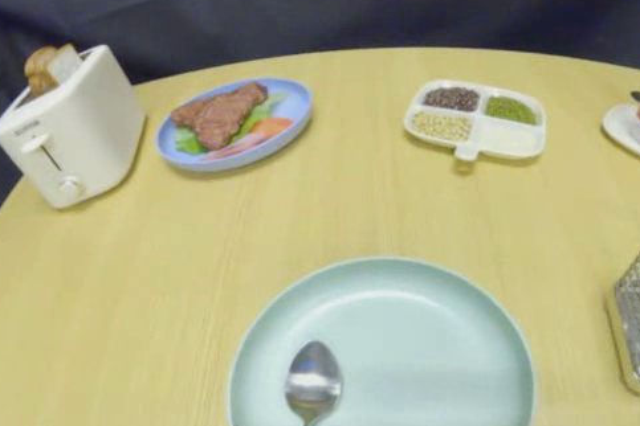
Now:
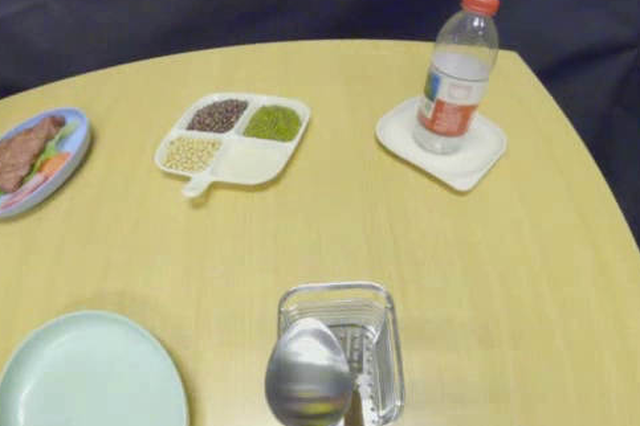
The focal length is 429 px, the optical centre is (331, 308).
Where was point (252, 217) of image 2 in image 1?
[524, 188]
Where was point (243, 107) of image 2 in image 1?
[474, 94]
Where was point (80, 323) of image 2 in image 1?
[367, 273]
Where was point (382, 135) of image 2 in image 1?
[610, 131]
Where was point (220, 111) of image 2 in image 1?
[454, 95]
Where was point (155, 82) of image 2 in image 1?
[357, 69]
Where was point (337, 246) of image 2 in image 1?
[612, 220]
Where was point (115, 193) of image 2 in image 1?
[361, 157]
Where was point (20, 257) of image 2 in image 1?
[241, 211]
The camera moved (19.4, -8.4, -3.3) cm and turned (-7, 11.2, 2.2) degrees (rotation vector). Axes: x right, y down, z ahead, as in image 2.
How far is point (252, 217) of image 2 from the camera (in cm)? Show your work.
Same point in image 1: (524, 188)
Lens distortion: too large to triangulate
Estimated depth ≈ 42.3 cm
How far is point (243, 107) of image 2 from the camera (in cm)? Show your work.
Same point in image 1: (474, 94)
Lens distortion: too large to triangulate
Estimated depth ≈ 47.9 cm
